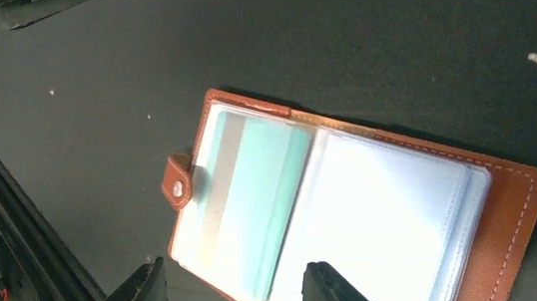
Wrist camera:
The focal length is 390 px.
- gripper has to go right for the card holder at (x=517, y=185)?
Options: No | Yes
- Yes
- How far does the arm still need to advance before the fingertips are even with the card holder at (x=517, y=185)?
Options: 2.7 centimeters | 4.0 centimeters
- 4.0 centimeters
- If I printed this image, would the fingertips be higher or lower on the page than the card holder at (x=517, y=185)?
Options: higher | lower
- lower
